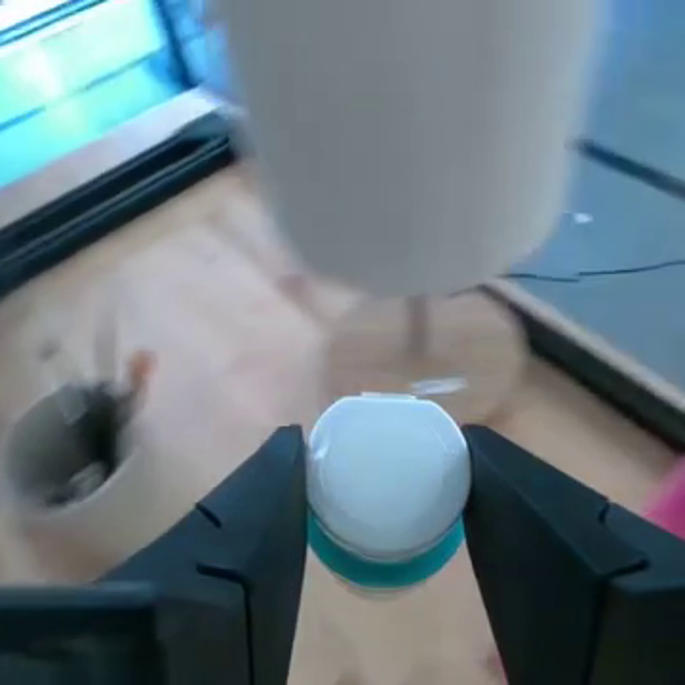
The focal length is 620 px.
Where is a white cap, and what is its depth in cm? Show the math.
Location: (389, 467)
Edge pixels: (388, 396), (388, 560)
Apparent span = 560 - 396 = 164 px
Actual span ~ 2.5 cm
Depth = focal length * actual span / apparent span = 620 * 2.5 / 164 = 9.5 cm
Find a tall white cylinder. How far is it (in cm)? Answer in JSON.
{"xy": [410, 96], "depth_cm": 20.8}
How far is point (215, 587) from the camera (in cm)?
5.4
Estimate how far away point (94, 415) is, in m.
0.363
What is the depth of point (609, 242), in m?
1.718
